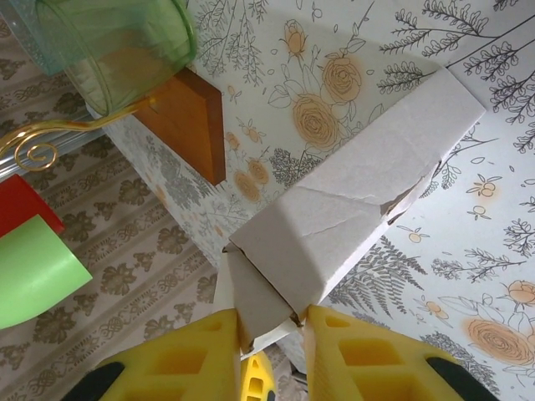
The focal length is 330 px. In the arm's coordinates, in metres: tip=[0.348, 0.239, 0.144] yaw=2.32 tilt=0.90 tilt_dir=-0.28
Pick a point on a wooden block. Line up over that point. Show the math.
Wooden block: at (185, 116)
Where the gripper would land: (278, 320)
Error right in the picture ~ -0.235 m
Error up in the picture ~ -0.094 m, ignoring height (the point only appears above the landing spot because of the viewpoint)
Picture right, in the arm's axes = (cos(yaw), sin(yaw)) = (cos(2.32), sin(2.32)) = (-0.681, 0.732)
Picture up, in the arm's axes = (-sin(yaw), cos(yaw)) = (-0.732, -0.681)
Move = error right * picture right + error up * picture up = -0.235 * (-0.681, 0.732) + (-0.094) * (-0.732, -0.681) = (0.229, -0.108) m
Target = tip + move = (0.348, 0.239) + (0.229, -0.108) = (0.577, 0.131) m
Length of the move = sqrt(0.229**2 + (-0.108)**2) = 0.253 m
Lined up before the move (within 0.02 m)? 0.253 >= 0.02, so no
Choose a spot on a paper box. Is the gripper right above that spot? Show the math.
Paper box: at (294, 251)
Where the gripper would land: (278, 320)
Error right in the picture ~ -0.010 m, ignoring height (the point only appears right of the landing spot because of the viewpoint)
Error up in the picture ~ 0.008 m
Picture right, in the arm's axes = (cos(yaw), sin(yaw)) = (cos(2.32), sin(2.32)) = (-0.681, 0.732)
Picture up, in the arm's axes = (-sin(yaw), cos(yaw)) = (-0.732, -0.681)
Move = error right * picture right + error up * picture up = -0.010 * (-0.681, 0.732) + 0.008 * (-0.732, -0.681) = (0.001, -0.013) m
Target = tip + move = (0.348, 0.239) + (0.001, -0.013) = (0.349, 0.226) m
Length of the move = sqrt(0.001**2 + (-0.013)**2) = 0.013 m
Lined up (within 0.02 m)? 0.013 < 0.02, so yes
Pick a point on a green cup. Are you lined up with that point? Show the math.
Green cup: at (119, 48)
Where the gripper would land: (278, 320)
Error right in the picture ~ -0.209 m
Error up in the picture ~ -0.003 m
Picture right, in the arm's axes = (cos(yaw), sin(yaw)) = (cos(2.32), sin(2.32)) = (-0.681, 0.732)
Picture up, in the arm's axes = (-sin(yaw), cos(yaw)) = (-0.732, -0.681)
Move = error right * picture right + error up * picture up = -0.209 * (-0.681, 0.732) + (-0.003) * (-0.732, -0.681) = (0.145, -0.151) m
Target = tip + move = (0.348, 0.239) + (0.145, -0.151) = (0.493, 0.088) m
Length of the move = sqrt(0.145**2 + (-0.151)**2) = 0.209 m
Lined up (within 0.02 m)? 0.209 >= 0.02, so no
